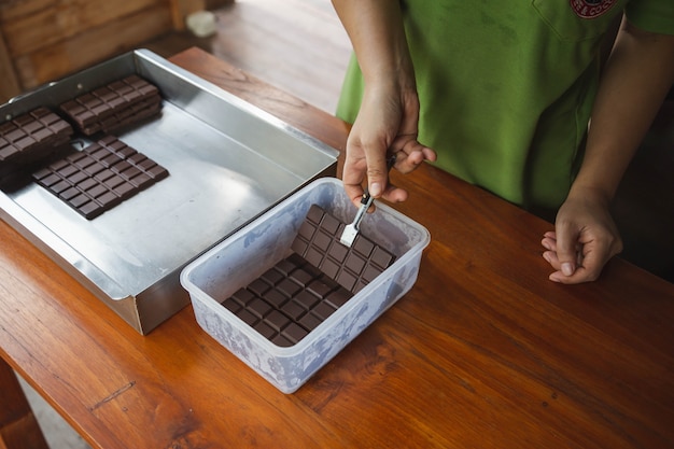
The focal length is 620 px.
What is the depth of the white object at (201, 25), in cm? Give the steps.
Edge pixels: (186, 24), (217, 24)
True span ≈ 15.6 cm
Span in pixels = 217 - 186 = 31 px
Distance from the camera = focal length · true span / span in pixels = 620 · 15.6 / 31 = 312.0 cm
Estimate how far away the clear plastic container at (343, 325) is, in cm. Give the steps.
Edge pixels: (228, 351), (390, 207)
True span ≈ 29.5 cm
Span in pixels = √((390 - 228)² + (351 - 207)²) = 217 px
Distance from the camera = focal length · true span / span in pixels = 620 · 29.5 / 217 = 84.3 cm
